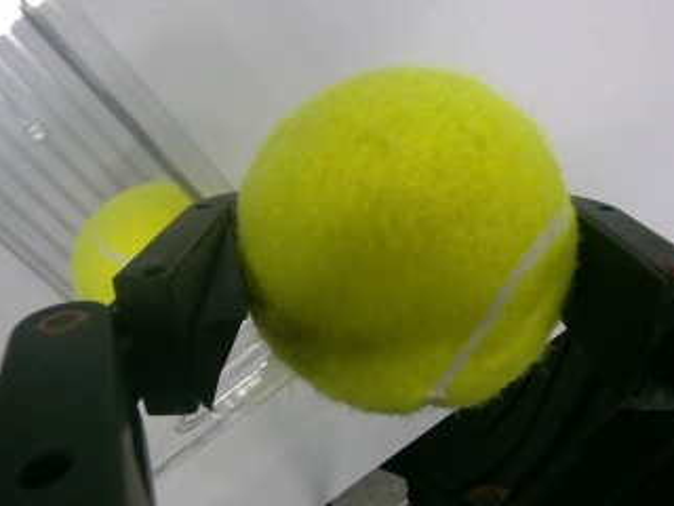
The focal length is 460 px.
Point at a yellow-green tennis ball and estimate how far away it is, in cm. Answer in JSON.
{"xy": [133, 216], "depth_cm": 15.6}
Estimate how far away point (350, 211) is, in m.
0.062
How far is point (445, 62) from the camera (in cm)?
22.2
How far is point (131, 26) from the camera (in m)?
0.189
